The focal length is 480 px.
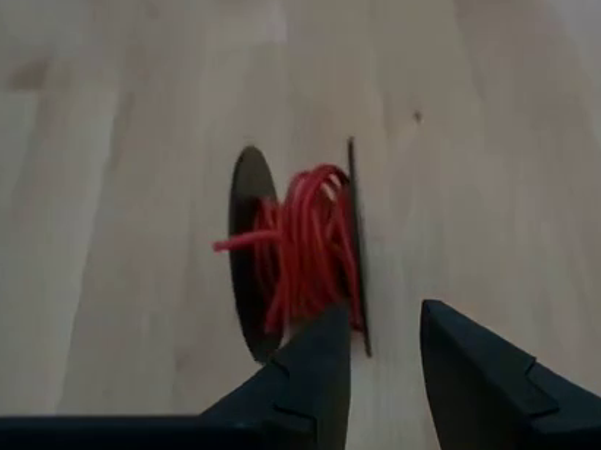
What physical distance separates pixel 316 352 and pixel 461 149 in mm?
147

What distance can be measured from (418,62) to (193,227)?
0.424 feet

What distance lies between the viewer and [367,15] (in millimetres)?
244

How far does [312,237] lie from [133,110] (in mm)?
138

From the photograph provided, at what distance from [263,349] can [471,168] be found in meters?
0.112

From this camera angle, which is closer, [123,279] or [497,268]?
[497,268]

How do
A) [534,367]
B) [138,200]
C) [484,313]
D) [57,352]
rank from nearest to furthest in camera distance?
1. [534,367]
2. [484,313]
3. [57,352]
4. [138,200]

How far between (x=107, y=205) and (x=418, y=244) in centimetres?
13.5

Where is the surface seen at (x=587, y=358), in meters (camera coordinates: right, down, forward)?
(0.096, 0.045, 0.150)

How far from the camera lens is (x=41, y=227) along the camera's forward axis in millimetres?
214

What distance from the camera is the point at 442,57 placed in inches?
8.76

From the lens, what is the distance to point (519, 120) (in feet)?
0.652

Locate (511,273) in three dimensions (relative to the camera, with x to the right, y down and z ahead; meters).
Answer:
(0.077, 0.018, 0.168)

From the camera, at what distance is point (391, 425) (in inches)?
5.95

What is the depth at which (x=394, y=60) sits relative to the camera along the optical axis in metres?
0.226

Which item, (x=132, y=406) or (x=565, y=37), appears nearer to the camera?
(x=132, y=406)

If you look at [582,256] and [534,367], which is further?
[582,256]

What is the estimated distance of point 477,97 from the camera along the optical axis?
8.20 inches

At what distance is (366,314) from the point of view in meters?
0.170

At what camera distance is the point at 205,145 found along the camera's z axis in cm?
22.1

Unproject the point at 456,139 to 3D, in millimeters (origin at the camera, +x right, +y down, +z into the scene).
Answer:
(67, -37, 199)

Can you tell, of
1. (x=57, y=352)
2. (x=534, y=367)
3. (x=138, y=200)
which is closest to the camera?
(x=534, y=367)

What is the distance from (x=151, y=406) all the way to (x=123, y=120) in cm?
13.7
